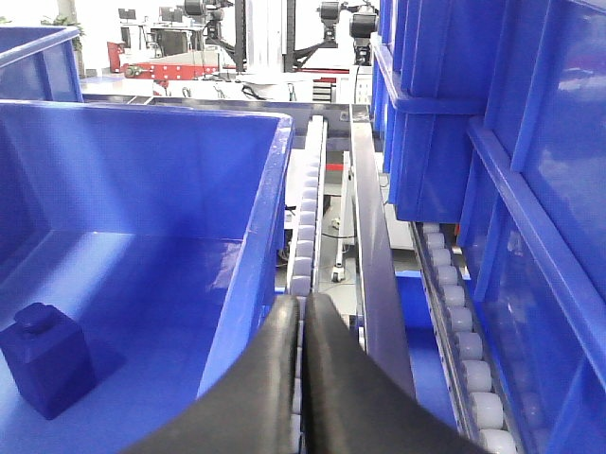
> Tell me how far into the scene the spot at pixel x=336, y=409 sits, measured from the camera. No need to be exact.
The estimated depth of the spot at pixel x=336, y=409 from the camera is 69 mm.
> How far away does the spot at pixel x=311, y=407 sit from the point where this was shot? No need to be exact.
In camera coordinates, the spot at pixel x=311, y=407 has a depth of 80 mm.
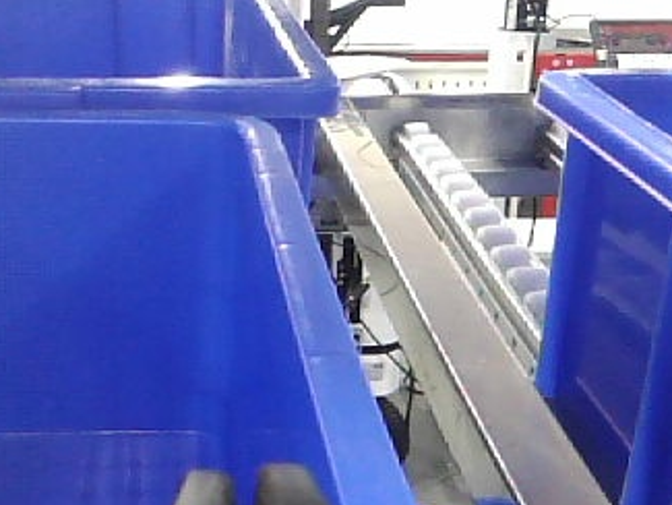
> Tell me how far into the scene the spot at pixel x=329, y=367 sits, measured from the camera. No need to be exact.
The estimated depth of the spot at pixel x=329, y=367 from the camera is 256 mm.
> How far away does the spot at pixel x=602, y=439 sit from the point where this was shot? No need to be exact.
In camera coordinates, the spot at pixel x=602, y=439 has a depth of 484 mm.
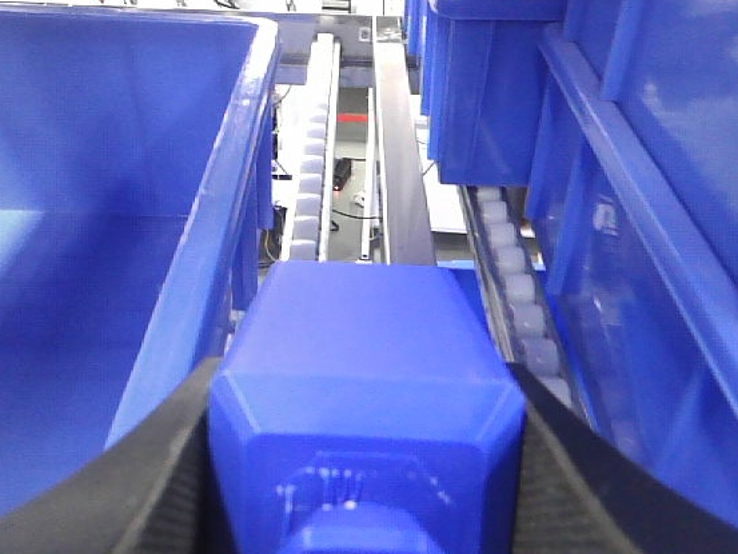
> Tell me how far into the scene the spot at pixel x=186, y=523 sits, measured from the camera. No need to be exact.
The estimated depth of the spot at pixel x=186, y=523 from the camera is 86 mm.
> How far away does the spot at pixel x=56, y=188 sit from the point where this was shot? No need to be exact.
In camera coordinates, the spot at pixel x=56, y=188 has a depth of 543 mm.
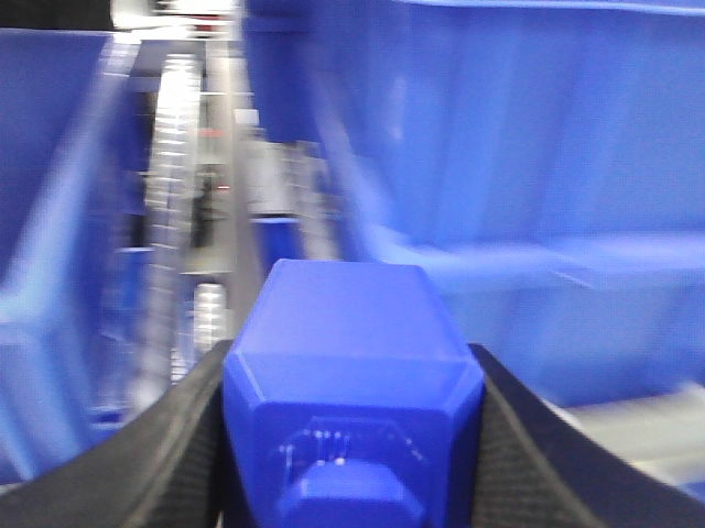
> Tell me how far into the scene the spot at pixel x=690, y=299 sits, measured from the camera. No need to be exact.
The estimated depth of the spot at pixel x=690, y=299 from the camera is 393 mm.
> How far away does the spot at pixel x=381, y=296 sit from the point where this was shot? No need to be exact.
In camera coordinates, the spot at pixel x=381, y=296 has a depth of 119 mm.
